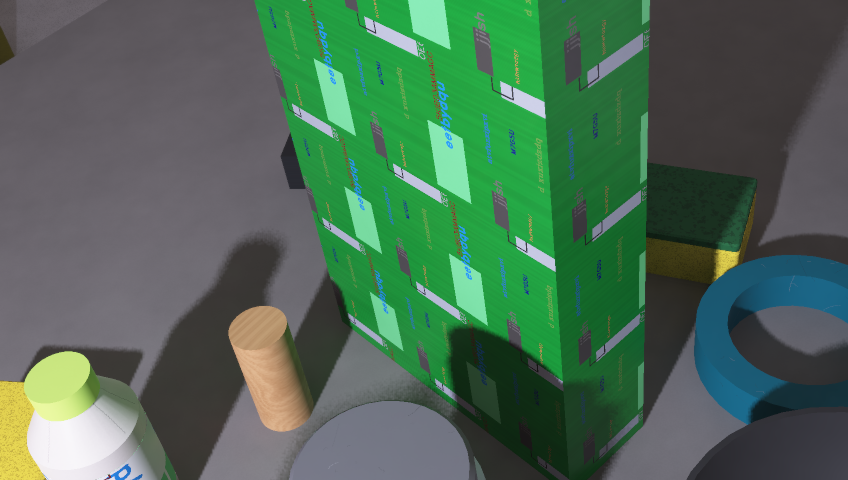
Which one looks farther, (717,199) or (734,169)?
(734,169)

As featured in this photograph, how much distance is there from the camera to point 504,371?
1.614ft

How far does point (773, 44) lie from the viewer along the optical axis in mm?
769

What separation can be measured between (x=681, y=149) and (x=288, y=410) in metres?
0.319

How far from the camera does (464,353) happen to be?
0.515 metres

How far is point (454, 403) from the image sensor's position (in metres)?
0.560

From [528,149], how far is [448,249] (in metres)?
0.101

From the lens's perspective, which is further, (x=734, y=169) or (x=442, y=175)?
(x=734, y=169)

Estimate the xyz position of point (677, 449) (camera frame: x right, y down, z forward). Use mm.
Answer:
(128, 106, 526)

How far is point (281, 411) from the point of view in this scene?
55.6 centimetres

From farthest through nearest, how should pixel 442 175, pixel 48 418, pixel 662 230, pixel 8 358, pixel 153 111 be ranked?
pixel 153 111 → pixel 8 358 → pixel 662 230 → pixel 48 418 → pixel 442 175

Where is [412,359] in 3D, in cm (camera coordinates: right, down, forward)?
(-0.6, 6.5, 57.0)

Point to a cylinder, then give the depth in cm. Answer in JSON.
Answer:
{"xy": [271, 367], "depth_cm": 53.2}

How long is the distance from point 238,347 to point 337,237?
7.9 cm

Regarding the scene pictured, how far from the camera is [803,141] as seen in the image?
68.6 cm

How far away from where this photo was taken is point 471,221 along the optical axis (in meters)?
0.436

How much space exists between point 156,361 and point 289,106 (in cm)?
19.8

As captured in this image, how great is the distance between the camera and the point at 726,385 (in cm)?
52.7
